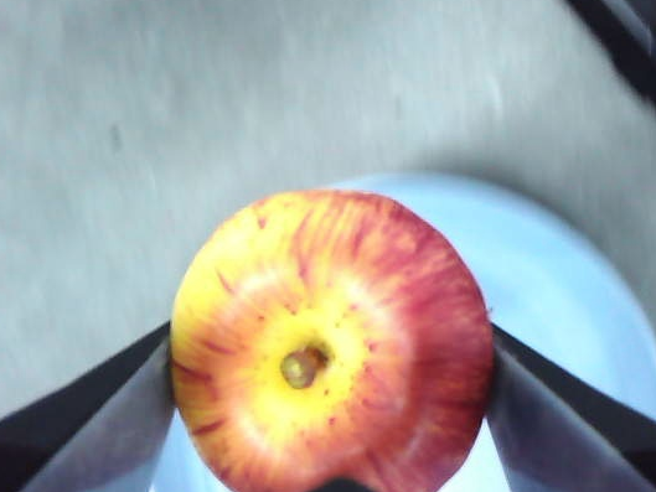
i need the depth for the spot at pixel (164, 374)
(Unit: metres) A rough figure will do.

Close to 0.11 metres.

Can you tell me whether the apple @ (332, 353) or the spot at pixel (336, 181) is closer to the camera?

That would be the apple @ (332, 353).

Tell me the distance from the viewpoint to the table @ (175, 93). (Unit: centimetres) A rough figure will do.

Looks like 24 centimetres.

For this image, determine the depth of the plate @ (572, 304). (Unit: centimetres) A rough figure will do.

24 centimetres from the camera.

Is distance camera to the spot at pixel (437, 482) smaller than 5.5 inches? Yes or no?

yes

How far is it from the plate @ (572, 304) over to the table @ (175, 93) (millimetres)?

They're about 191 millimetres apart.

